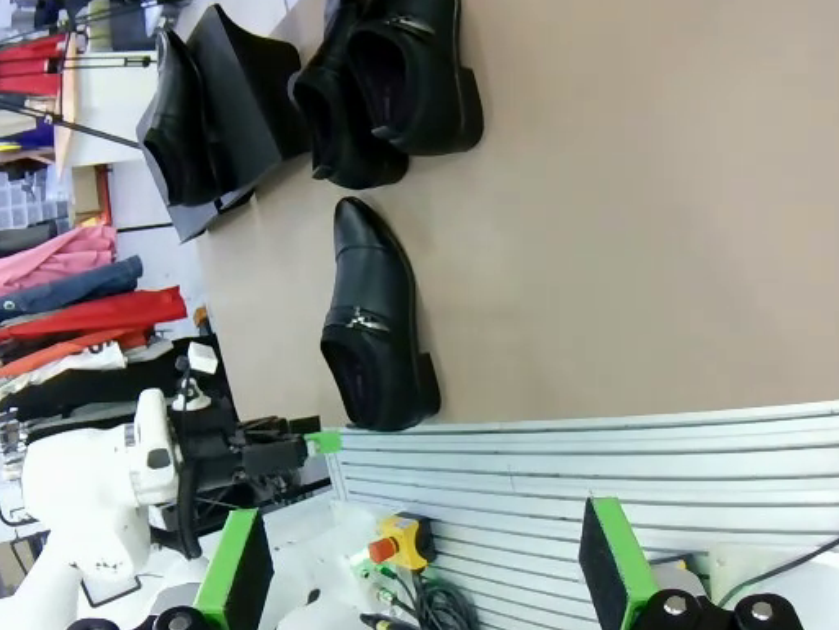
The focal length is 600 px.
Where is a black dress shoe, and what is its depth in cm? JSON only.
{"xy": [370, 339], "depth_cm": 62.6}
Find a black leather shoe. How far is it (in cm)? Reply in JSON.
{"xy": [174, 135], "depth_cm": 73.2}
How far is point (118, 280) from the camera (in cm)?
198.6
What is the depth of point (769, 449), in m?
0.505
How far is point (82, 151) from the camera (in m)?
3.558
